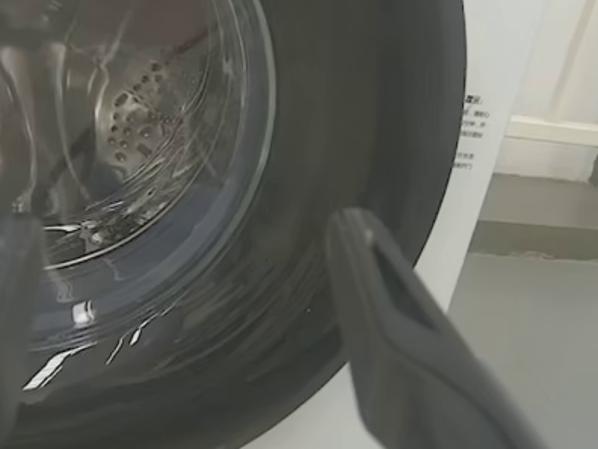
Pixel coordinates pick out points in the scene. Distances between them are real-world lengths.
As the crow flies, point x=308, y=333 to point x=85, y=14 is 22.1 cm.
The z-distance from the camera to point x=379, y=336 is 8.5 cm.
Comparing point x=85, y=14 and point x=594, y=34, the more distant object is point x=594, y=34.
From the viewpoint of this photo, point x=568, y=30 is 158.6 cm away.
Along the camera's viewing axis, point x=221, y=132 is 42.9 cm out.
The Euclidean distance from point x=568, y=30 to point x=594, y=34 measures 13.2 cm.
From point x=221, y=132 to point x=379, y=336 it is 35.4 cm.
